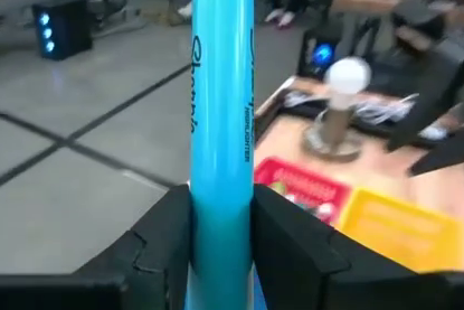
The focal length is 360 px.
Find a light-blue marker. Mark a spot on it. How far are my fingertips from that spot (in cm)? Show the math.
Where the fingertips would meet: at (222, 203), depth ≈ 11.0 cm
Light-blue marker: at (220, 306), depth ≈ 9.2 cm
Forward = object depth - fingertip depth = 9.2 - 11.0 = -1.8 cm
Right of the fingertips ≈ -0.2 cm
Down from the fingertips ≈ 2.3 cm
Straight-line distance = sqrt(forward^2 + right^2 + down^2) = sqrt((-1.8)^2 + (-0.2)^2 + 2.3^2) = 2.9 cm
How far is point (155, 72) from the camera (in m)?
3.136
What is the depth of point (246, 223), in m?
0.094
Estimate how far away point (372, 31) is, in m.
2.546
